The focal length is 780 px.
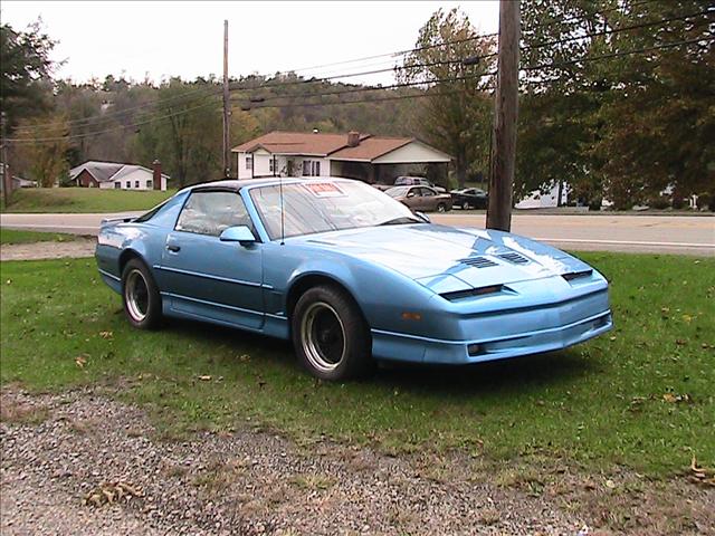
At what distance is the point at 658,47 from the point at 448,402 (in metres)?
17.6

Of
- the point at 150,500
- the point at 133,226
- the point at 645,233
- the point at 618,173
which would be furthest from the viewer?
the point at 618,173

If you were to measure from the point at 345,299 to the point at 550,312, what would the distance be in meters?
1.27

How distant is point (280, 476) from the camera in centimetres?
391

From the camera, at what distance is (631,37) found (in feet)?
82.7

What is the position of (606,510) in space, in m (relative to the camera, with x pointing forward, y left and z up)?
(3.21, -1.02, -0.99)

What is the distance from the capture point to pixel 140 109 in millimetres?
56344

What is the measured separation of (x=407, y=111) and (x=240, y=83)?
1203 cm

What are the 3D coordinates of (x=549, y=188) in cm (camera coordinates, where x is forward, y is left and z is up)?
(4309, -1055, 440)

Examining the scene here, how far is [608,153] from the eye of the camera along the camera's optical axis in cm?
2408

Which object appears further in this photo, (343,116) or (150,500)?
(343,116)

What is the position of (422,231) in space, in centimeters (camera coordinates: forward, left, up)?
(582, -49, 27)

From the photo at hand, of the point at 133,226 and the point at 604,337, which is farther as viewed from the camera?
the point at 133,226

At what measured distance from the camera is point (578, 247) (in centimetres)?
1404

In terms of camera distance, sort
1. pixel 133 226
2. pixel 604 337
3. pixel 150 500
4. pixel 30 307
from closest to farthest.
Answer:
pixel 150 500
pixel 604 337
pixel 133 226
pixel 30 307

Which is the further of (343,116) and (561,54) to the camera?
(343,116)

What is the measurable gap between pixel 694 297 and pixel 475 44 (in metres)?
41.5

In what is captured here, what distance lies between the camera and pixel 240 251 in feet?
19.1

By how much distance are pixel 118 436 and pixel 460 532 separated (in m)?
2.43

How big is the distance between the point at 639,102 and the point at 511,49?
49.2 ft

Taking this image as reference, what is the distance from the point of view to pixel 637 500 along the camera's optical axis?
327 cm

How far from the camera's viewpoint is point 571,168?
40.6 m

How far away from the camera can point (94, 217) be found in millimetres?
32469
